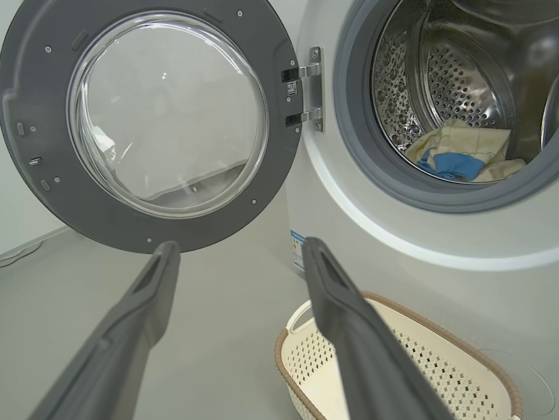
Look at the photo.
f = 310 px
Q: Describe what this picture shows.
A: A gripper points towards an open front-loading washing machine with some cloth inside, and a cream basket with a brown rim sits on the floor in front of it.
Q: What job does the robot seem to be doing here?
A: Loading or unloading laundry
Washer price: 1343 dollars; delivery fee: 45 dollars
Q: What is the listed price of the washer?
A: 1343 dollars
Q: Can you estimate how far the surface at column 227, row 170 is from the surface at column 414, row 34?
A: 45.6 cm
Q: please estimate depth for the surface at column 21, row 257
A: 105.0 cm
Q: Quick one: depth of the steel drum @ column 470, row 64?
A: 65.3 cm
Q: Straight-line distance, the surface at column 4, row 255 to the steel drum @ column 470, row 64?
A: 148.9 cm
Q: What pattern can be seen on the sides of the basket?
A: The sides of the basket are covered in rows of small holes.
